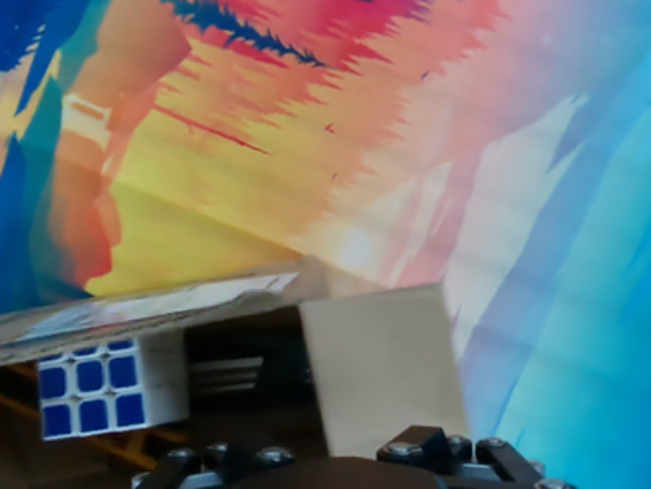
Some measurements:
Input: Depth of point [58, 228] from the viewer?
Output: 0.434 metres, roughly.
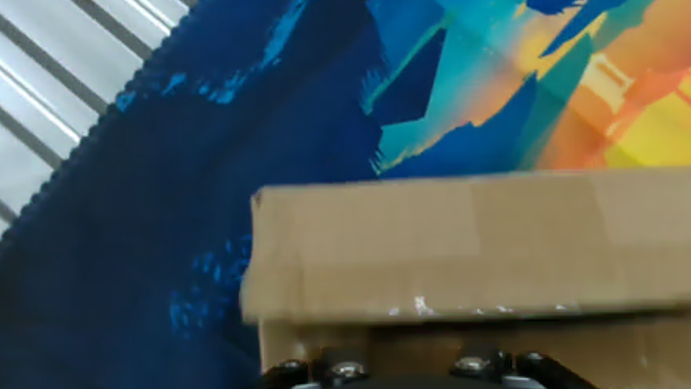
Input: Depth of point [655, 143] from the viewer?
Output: 0.393 metres, roughly.
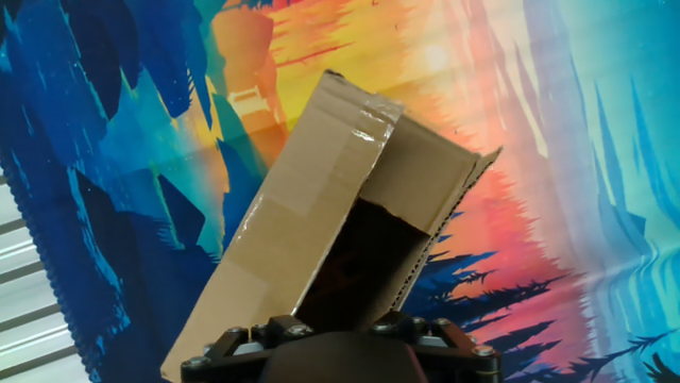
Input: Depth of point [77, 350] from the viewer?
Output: 0.424 metres, roughly.
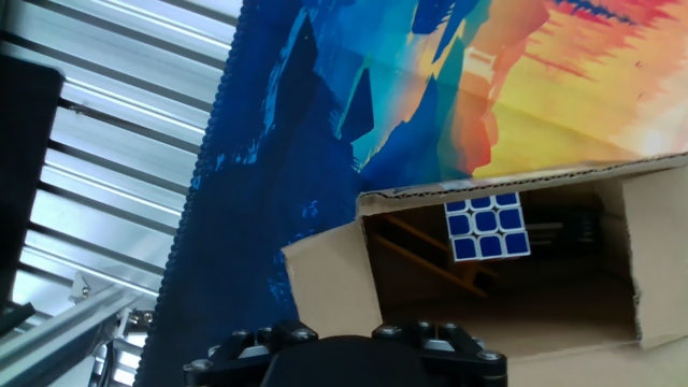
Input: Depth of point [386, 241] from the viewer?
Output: 0.419 metres, roughly.
